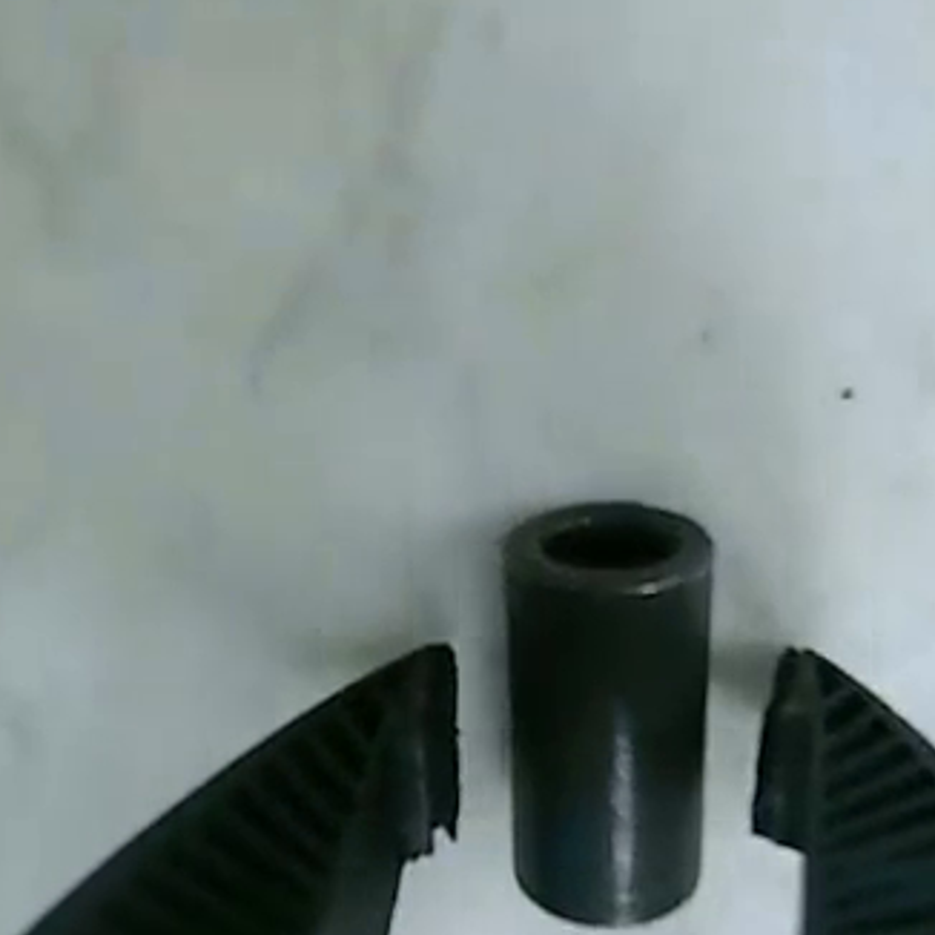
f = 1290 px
Prompt: Length of the short black cylindrical sleeve located at column 609, row 646, in cm? Just the number.
Response: 3.8

Prompt: The short black cylindrical sleeve located at column 609, row 646 less wide than 0.71 cm? (Y/N)
Response: N

Prompt: What's the range from the camera to the short black cylindrical sleeve located at column 609, row 646, in cm? Just the number.
Response: 10.8

